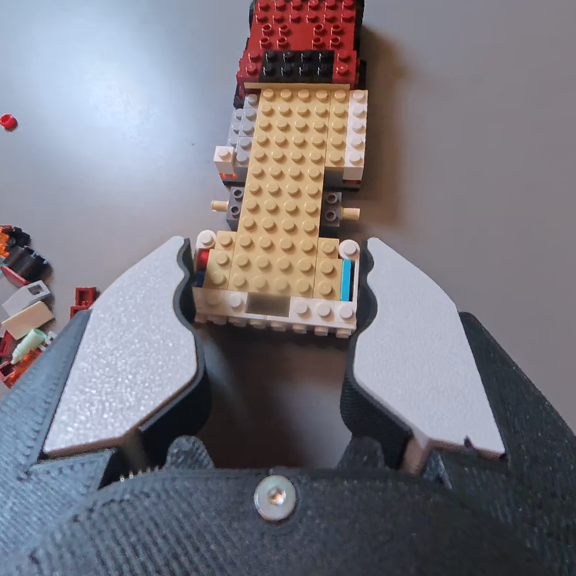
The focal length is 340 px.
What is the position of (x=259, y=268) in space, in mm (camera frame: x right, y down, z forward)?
(-11, -8, 130)

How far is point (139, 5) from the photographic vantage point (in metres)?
0.199

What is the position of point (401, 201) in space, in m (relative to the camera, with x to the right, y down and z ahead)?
(0.051, -0.040, 0.155)

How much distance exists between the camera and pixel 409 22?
18.0 cm

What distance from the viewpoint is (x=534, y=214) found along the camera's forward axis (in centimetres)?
14.9

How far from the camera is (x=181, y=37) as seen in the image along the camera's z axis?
18.9 cm

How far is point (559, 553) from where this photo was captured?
0.052 meters

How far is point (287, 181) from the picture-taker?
138 millimetres

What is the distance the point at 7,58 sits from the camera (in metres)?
0.195

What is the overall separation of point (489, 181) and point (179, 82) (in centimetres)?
16.8

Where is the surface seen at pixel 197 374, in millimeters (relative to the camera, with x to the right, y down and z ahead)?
(-19, 18, 74)

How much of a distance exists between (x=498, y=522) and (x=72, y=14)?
30.6 centimetres

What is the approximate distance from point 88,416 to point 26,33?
262 mm

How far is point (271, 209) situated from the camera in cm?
13.4

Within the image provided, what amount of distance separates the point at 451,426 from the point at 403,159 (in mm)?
130

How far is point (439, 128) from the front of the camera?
163 millimetres

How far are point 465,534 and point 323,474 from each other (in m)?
0.020
